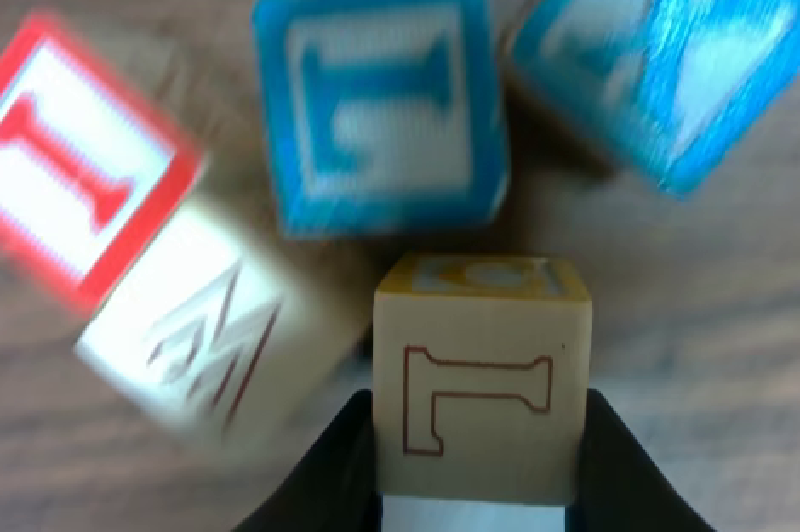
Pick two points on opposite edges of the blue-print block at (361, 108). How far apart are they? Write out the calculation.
Real size ≈ 3.1 cm
Opposite edges: (265, 121), (498, 90)
Size in the image = sqrt((498 - 265)^2 + (121 - 90)^2) = 235 px
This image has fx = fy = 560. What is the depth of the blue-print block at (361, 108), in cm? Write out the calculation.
Depth = focal length * real size / size in the image = 560 * 3.1 / 235 = 7.4 cm
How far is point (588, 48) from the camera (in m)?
0.068
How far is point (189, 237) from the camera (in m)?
0.075
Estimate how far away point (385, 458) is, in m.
0.078
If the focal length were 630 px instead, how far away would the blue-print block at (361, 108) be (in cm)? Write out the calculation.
Depth = focal length * real size / size in the image = 630 * 3.1 / 235 = 8.3 cm
